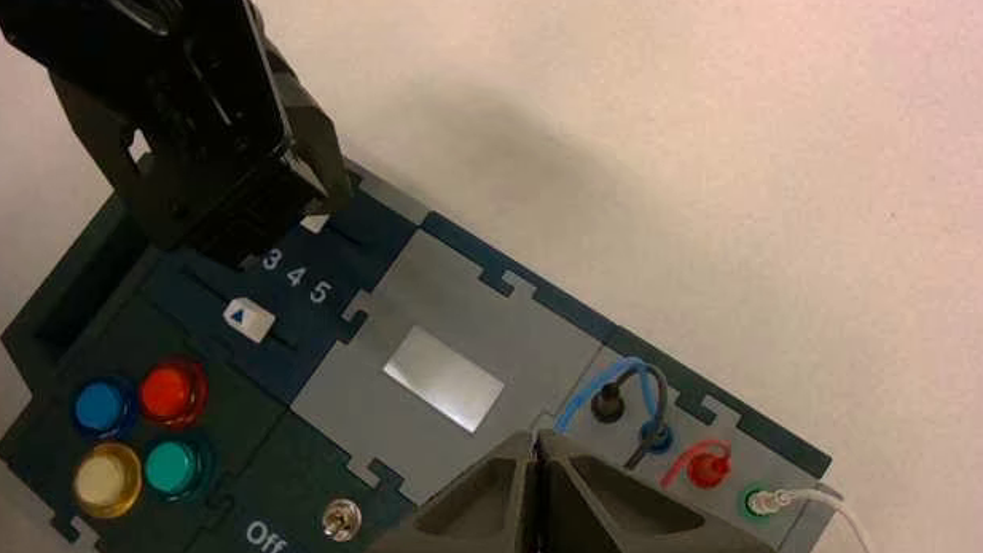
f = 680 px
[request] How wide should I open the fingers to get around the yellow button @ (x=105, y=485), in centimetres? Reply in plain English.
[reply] The real width of the yellow button @ (x=105, y=485) is roughly 2.9 cm.
